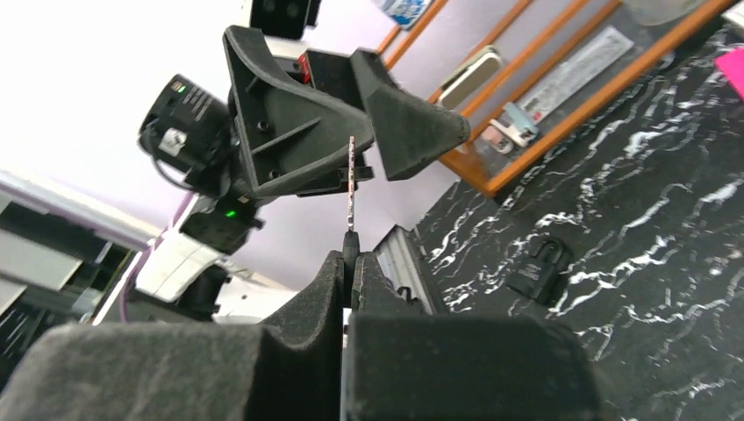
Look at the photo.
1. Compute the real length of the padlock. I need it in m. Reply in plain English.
The length of the padlock is about 0.091 m.
